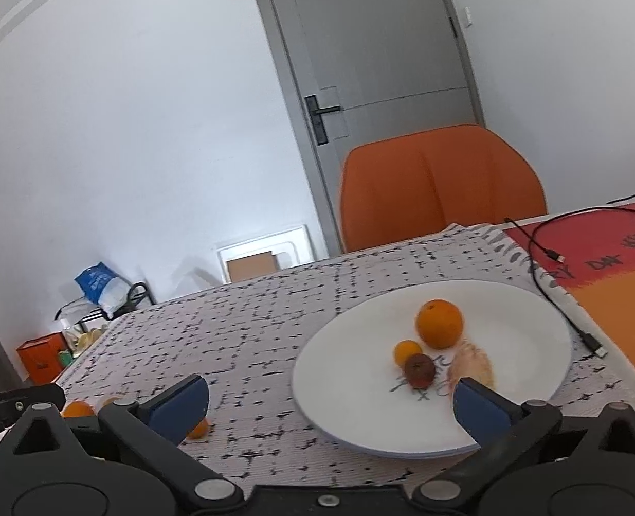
Going straight from the surface at (80, 95) to the surface at (494, 458) covers 227 centimetres.
The camera sees the surface at (409, 199) at a depth of 83 centimetres.
The distance from the camera to the surface at (80, 95) is 166 centimetres.
The camera sees the surface at (494, 458) at a depth of 6 centimetres.
The surface at (536, 364) is at a depth of 23 centimetres.
The distance from the camera to the surface at (457, 322) comes out to 29 centimetres.
The surface at (20, 380) sits 206 centimetres from the camera.
